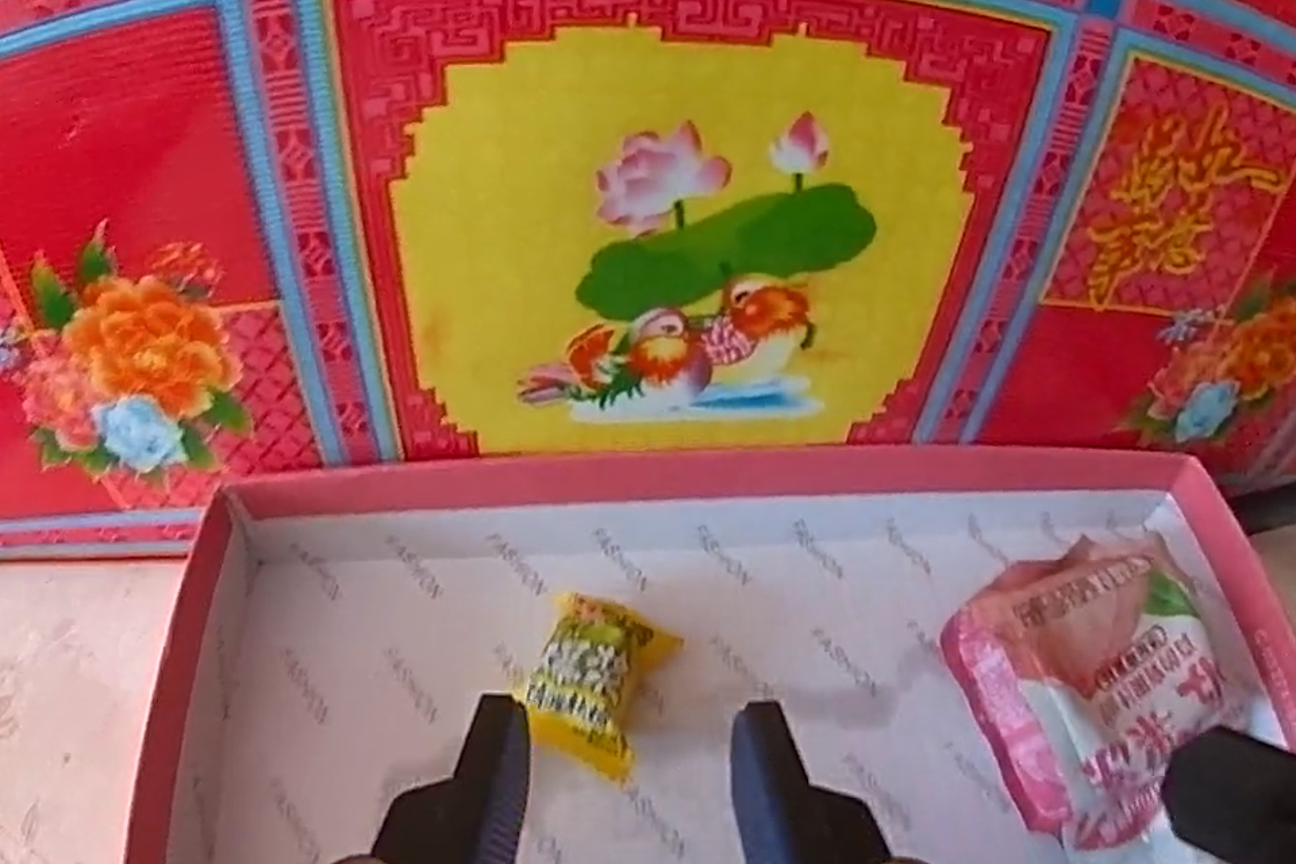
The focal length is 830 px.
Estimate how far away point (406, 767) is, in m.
0.176
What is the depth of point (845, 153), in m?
0.141
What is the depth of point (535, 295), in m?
0.162
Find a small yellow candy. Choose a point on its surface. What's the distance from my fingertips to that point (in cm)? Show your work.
Where the fingertips would meet: pixel (621, 723), depth ~ 13.1 cm
Small yellow candy: pixel (577, 694), depth ~ 17.3 cm
Forward = object depth - fingertip depth = 17.3 - 13.1 = 4.2 cm
Right of the fingertips ~ -0.9 cm
Down from the fingertips ~ 0.5 cm
Total distance = sqrt(forward**2 + right**2 + down**2) = sqrt(4.2**2 + (-0.9)**2 + 0.5**2) = 4.3 cm
